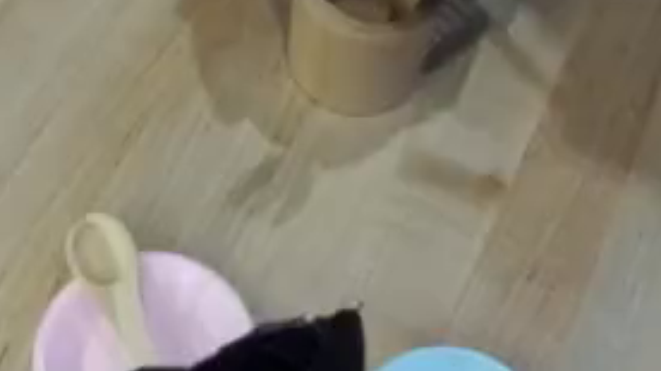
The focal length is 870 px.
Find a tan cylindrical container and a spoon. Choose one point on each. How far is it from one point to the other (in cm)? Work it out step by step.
Tan cylindrical container: at (355, 46), depth ≈ 32.9 cm
Spoon: at (99, 240), depth ≈ 32.3 cm
Gap in the image plane ≈ 12.0 cm
Depth gap = 32.9 - 32.3 = 0.6 cm
Straight-line distance = √(gap in the image plane² + depth gap²) = √(12.0² + 0.6²) = 12.0 cm
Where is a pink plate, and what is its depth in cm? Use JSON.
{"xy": [195, 309], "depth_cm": 32.9}
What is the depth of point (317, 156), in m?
0.366
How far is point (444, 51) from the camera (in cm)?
39.3
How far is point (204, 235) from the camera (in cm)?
34.8
